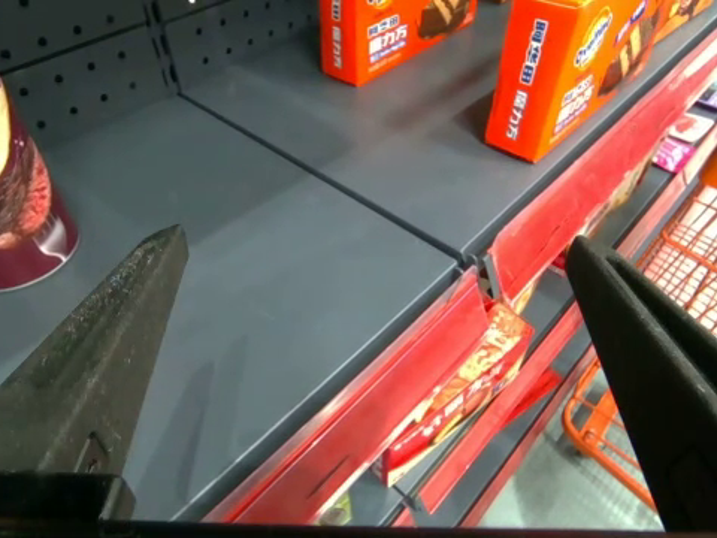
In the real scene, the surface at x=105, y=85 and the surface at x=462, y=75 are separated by 27.9 cm, point to point.
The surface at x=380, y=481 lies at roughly 56.2 cm from the camera.
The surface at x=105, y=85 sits 35.7 cm from the camera.
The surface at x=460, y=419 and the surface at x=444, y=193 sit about 38.9 cm from each other.
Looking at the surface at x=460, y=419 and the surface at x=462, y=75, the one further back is the surface at x=460, y=419.
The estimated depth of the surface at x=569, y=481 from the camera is 102.0 cm.
